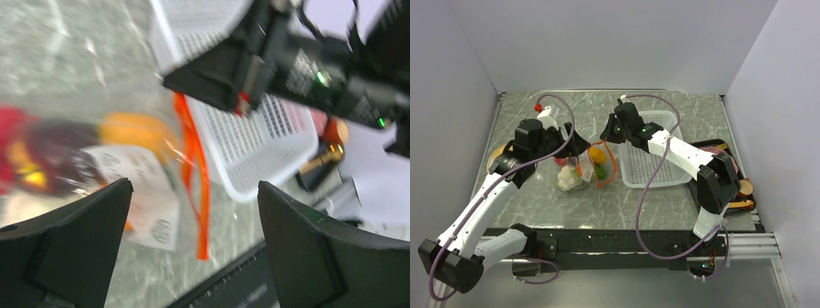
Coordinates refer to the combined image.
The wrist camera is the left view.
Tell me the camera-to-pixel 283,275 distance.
Around 102 mm.

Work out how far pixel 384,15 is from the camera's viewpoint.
Maybe 155 mm.

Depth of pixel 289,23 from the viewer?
182 mm or so.

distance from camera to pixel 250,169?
Around 470 mm.

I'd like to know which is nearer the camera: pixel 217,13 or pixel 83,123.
The nearer one is pixel 83,123.

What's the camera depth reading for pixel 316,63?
It's 192 mm away.

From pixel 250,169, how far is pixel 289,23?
Somewhere around 314 mm.

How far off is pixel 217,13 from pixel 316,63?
approx 353 mm

